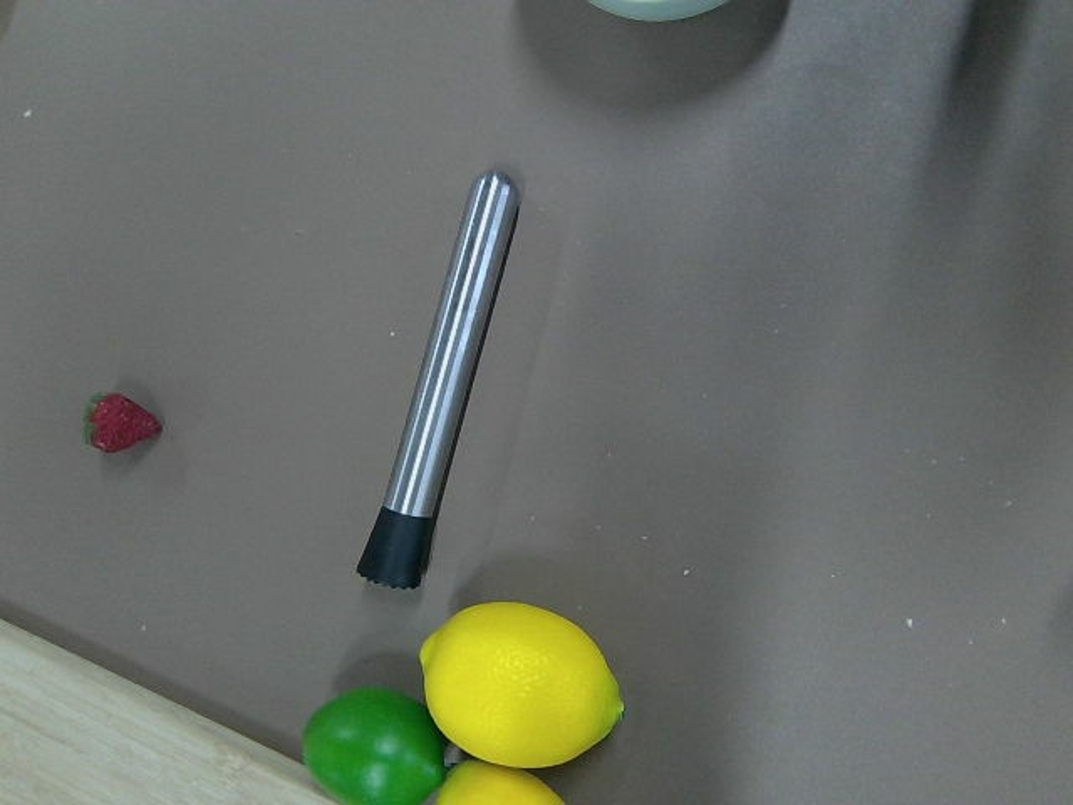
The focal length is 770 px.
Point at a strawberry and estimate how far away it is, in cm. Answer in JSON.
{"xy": [118, 423], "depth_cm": 41.5}
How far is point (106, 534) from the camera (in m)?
0.441
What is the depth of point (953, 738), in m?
0.332
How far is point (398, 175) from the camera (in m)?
0.409
